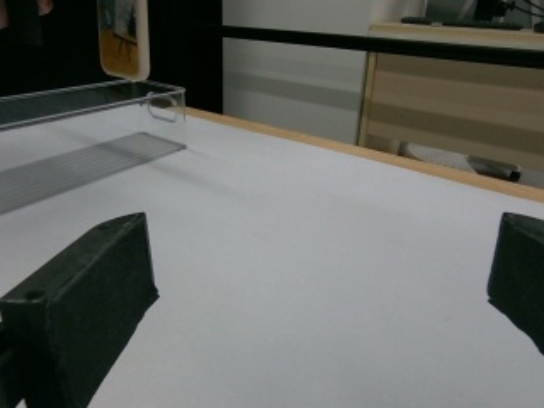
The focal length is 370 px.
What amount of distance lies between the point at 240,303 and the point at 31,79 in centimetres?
120.6

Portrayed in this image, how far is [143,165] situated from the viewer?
0.428 meters

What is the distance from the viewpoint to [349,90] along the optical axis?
58.77 inches

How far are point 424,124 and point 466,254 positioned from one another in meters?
1.268

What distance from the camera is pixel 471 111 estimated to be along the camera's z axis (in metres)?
1.298

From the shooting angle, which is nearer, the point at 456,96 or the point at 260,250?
the point at 260,250

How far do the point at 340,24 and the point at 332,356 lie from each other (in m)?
1.449

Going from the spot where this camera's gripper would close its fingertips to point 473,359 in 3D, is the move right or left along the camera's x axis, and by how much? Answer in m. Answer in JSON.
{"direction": "right", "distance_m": 0.096}

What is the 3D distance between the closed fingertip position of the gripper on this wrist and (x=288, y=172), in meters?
0.306

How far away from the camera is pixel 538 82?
3.759ft

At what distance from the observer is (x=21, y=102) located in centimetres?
38.9

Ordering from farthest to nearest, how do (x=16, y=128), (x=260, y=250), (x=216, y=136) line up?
1. (x=216, y=136)
2. (x=16, y=128)
3. (x=260, y=250)

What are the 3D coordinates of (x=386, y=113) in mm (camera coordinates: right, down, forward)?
(466, -369, 1478)

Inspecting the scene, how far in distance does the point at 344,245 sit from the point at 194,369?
0.148 m

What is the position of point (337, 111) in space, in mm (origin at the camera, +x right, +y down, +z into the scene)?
(278, -392, 1552)

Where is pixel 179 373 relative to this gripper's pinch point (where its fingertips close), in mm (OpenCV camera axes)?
(-60, 80, 78)

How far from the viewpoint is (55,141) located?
14.40 inches

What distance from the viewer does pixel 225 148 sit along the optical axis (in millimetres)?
482

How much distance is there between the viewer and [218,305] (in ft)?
0.763

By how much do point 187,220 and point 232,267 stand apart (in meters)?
0.079

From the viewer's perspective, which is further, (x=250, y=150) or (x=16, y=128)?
(x=250, y=150)

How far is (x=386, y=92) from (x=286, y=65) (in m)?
0.457

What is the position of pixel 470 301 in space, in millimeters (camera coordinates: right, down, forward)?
(129, 64, 235)

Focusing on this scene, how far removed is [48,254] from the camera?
277mm

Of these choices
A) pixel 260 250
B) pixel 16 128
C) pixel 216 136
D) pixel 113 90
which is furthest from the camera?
pixel 216 136

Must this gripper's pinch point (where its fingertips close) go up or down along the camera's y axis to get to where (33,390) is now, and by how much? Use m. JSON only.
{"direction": "down", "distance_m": 0.024}
